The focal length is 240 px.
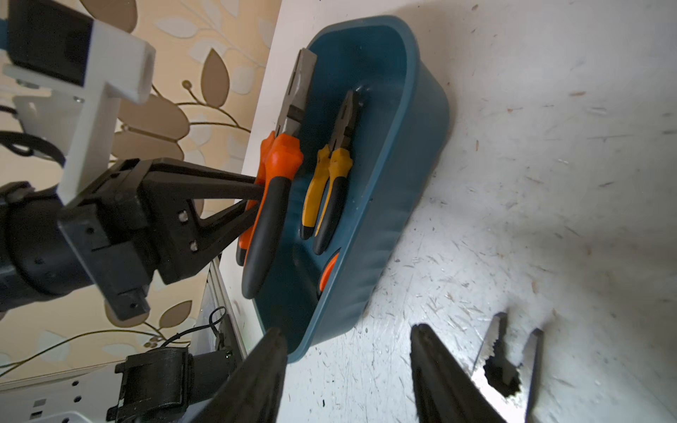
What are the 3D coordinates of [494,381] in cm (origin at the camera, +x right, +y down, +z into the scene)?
(7.7, 8.3, 12.1)

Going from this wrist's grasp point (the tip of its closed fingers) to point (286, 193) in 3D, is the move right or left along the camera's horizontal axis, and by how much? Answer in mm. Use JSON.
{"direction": "left", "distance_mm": 40}

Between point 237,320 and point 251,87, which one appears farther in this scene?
point 251,87

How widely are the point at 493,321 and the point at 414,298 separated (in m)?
0.06

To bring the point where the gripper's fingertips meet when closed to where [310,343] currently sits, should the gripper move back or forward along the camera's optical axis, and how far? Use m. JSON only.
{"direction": "forward", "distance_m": 0.069}

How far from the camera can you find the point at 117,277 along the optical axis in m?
0.14

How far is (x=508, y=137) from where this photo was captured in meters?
0.14

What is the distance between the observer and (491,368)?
0.401 feet

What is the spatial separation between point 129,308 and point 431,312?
19.5 centimetres

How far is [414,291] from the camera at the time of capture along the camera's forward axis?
17.5cm

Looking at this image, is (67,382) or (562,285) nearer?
(562,285)

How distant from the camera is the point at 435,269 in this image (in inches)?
6.48

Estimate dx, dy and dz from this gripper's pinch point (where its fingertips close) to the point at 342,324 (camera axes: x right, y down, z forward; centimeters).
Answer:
(-0.1, 3.4, 9.0)

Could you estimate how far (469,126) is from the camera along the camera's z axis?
6.20 inches

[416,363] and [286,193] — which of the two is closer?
[416,363]

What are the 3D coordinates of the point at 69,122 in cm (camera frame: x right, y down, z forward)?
(-14.6, -4.2, 12.6)

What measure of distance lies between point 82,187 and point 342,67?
20.7 centimetres

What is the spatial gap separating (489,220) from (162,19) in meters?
0.65

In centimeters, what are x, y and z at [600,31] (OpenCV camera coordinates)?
(12.6, -8.0, 11.5)

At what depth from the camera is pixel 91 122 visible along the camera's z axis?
126 millimetres

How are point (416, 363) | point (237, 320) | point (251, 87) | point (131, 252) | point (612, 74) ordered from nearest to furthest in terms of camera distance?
1. point (416, 363)
2. point (612, 74)
3. point (131, 252)
4. point (237, 320)
5. point (251, 87)

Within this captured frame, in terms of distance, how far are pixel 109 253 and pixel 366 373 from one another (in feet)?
0.64

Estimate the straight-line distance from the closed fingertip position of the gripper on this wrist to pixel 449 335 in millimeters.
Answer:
93

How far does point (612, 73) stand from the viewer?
0.11 meters

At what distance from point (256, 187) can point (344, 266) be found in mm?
93

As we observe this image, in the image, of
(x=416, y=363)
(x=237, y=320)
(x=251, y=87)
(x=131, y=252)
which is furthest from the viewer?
(x=251, y=87)

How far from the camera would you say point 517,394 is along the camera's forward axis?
0.390ft
